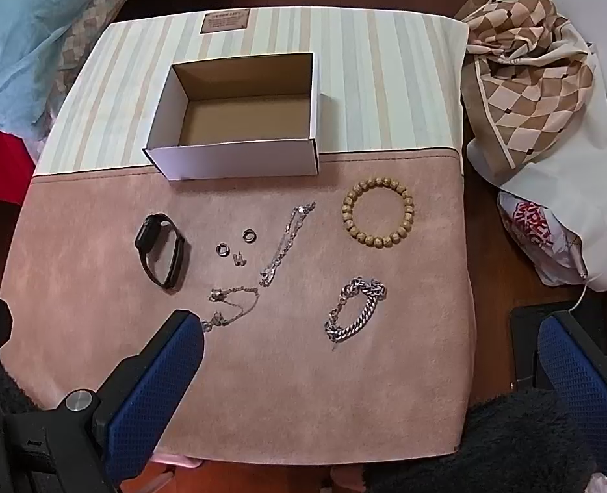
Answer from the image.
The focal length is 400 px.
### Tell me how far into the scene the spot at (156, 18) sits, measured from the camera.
~21.9 in

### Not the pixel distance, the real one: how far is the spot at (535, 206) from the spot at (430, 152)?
~14.9 in

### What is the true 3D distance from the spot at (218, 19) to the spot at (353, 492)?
~34.3 in

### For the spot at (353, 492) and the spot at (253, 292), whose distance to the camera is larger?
the spot at (353, 492)

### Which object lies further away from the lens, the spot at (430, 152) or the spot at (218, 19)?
the spot at (218, 19)

